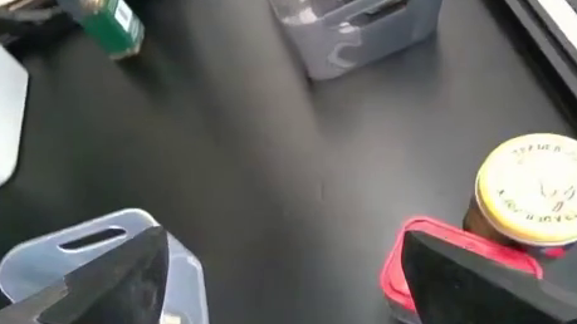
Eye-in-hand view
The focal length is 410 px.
* **gripper tip distance to the grey bin at (x=346, y=33):** 26.5 cm
